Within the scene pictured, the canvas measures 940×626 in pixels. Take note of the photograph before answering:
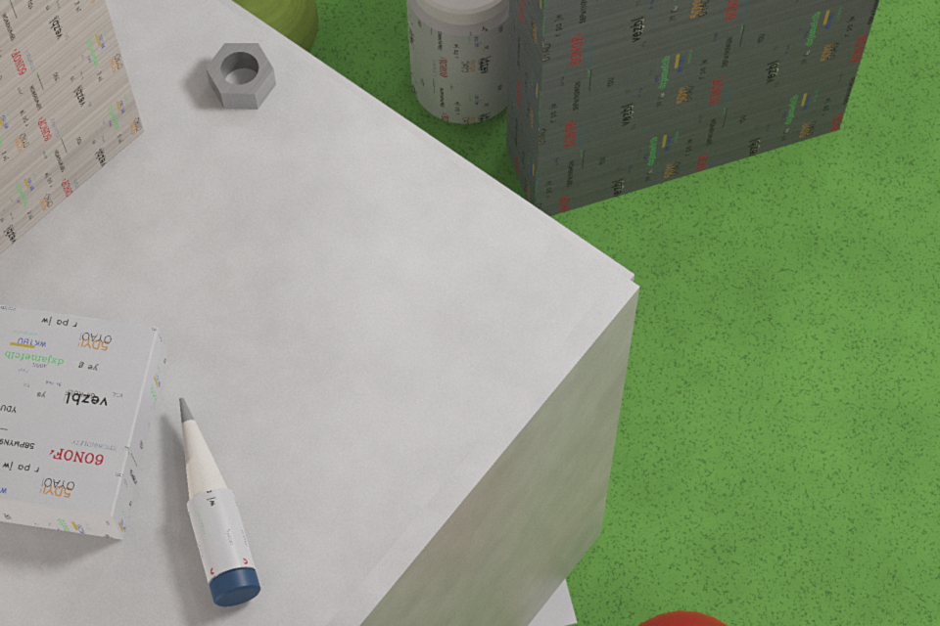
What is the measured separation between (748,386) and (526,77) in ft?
0.736

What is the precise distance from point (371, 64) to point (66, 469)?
0.539m

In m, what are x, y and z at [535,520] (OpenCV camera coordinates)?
(0.031, 0.098, 0.980)

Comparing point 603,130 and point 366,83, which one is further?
point 366,83

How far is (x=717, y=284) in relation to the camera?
48.28 inches

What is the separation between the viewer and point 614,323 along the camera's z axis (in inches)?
34.29

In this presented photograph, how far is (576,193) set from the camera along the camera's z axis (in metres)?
1.229

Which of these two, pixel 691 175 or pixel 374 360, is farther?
pixel 691 175

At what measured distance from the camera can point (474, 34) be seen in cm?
117.7

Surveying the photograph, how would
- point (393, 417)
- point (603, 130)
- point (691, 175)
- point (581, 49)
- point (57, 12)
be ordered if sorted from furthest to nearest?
point (691, 175)
point (603, 130)
point (581, 49)
point (393, 417)
point (57, 12)

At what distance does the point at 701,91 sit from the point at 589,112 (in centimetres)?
6.9

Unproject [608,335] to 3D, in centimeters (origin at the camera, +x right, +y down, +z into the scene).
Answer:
(5.9, 1.0, 87.6)

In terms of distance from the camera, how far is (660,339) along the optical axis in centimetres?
121.1

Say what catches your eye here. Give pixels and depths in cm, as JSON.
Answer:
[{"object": "nut", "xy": [236, 61], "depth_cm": 91.1}]

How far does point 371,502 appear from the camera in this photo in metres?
0.831

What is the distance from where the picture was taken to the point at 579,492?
3.385ft

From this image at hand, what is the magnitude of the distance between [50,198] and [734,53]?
1.399 feet

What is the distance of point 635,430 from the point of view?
1187 mm
